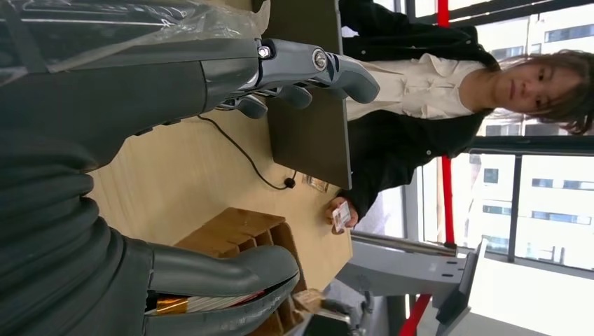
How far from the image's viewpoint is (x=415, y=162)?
808 millimetres

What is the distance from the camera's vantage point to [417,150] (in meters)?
0.804

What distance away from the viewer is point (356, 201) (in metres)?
0.771

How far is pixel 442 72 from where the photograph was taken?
0.708m

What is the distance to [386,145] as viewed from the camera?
0.827 meters

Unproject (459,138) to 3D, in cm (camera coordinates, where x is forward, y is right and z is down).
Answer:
(75.7, 40.5, -8.1)

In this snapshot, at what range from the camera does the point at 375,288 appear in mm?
1244

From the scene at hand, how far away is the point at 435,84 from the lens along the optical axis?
28.24 inches

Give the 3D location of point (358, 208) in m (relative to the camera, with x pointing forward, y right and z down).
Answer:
(0.774, 0.151, 0.097)

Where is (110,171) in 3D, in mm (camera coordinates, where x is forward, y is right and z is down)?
(336, -212, 0)

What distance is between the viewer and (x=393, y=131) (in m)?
0.814

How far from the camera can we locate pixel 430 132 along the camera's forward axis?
76.5 centimetres
